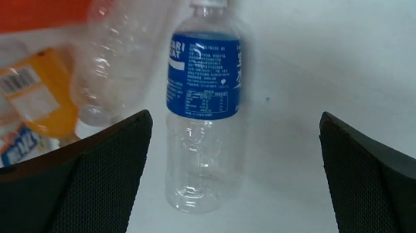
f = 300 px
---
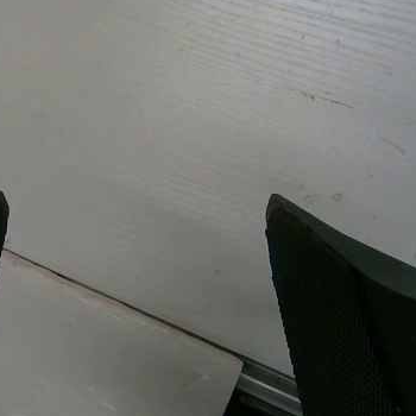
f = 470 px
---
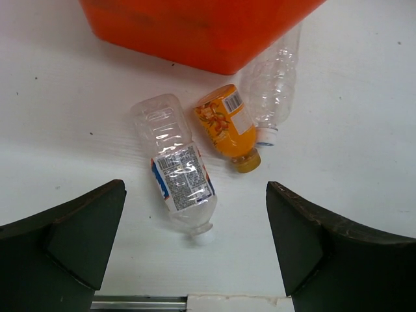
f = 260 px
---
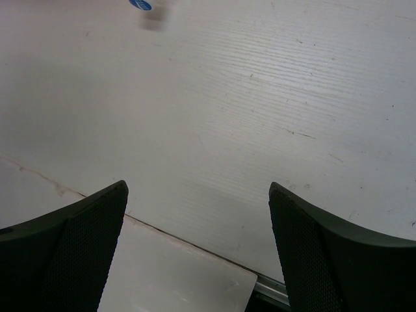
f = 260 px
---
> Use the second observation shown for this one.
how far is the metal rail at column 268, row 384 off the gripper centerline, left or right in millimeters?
72 millimeters to the right
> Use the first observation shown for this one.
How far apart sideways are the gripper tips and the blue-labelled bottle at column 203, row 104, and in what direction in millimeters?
31 millimeters to the left
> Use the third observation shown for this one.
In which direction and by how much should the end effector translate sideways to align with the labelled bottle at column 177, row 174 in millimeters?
26 millimeters to the left
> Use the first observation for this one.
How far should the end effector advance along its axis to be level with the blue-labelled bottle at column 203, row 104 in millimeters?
66 millimeters
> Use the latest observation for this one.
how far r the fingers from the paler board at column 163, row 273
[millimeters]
197 millimeters
